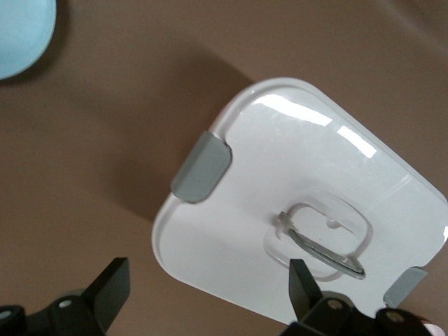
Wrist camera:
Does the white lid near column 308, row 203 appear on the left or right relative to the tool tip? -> right
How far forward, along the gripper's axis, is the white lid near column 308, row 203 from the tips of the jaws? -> 11.7 cm
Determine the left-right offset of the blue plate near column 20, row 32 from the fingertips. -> left: 22.4 cm
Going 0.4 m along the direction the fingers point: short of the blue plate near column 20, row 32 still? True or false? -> false
